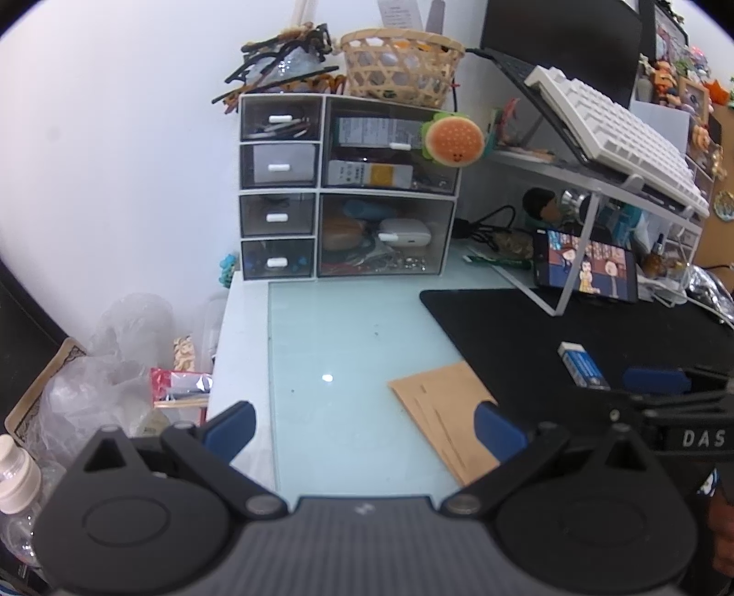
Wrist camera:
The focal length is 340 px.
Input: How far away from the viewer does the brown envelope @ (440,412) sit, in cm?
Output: 20.2 cm
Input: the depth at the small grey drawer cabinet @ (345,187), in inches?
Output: 12.0 in
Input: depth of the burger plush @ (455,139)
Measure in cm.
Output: 27.6 cm
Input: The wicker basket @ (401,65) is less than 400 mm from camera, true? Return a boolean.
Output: True
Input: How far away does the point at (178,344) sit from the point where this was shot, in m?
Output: 0.492 m
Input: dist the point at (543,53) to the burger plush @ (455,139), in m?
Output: 0.312 m
